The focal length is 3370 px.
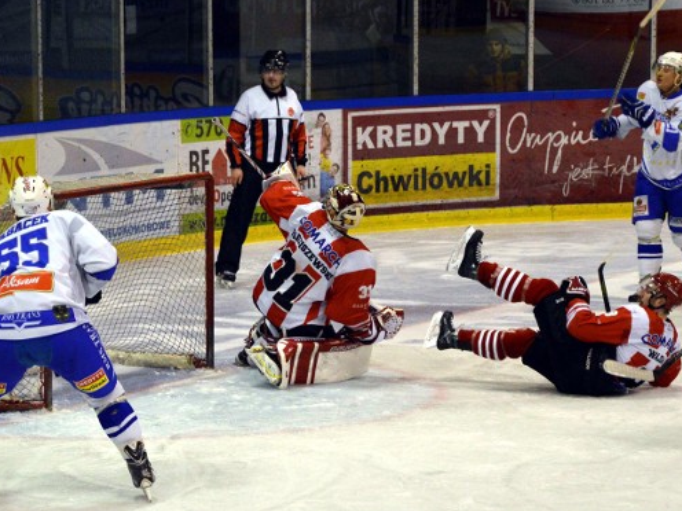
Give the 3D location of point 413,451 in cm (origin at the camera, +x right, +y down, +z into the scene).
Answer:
(31, 84, 1444)

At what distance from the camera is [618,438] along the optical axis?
14.8 m

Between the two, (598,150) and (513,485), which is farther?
(598,150)

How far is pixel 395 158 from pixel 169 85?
2287 millimetres

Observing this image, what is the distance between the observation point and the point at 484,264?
56.6 feet

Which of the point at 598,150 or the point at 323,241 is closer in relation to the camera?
the point at 323,241

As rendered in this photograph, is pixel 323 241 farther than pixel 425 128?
No

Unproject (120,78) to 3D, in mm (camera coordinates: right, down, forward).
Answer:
(-1673, -1340, 25529)

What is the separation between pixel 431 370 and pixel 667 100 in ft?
12.2

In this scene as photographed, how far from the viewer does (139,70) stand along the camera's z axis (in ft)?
85.4

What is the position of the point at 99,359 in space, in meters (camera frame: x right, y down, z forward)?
(-0.91, 0.39, 12.68)

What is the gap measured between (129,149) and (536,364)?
8639 mm

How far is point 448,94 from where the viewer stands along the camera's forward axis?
29412 mm

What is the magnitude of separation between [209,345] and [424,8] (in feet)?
38.6

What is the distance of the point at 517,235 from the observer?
26902 millimetres

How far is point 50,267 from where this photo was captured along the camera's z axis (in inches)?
502

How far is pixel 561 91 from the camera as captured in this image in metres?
28.7

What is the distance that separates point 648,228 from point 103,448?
280 inches

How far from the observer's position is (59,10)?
2467cm

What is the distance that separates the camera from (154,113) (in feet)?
81.9

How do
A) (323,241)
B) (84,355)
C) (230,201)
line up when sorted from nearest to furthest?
(84,355)
(323,241)
(230,201)

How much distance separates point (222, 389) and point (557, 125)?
12.4m

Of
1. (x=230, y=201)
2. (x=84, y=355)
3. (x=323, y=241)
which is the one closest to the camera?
(x=84, y=355)
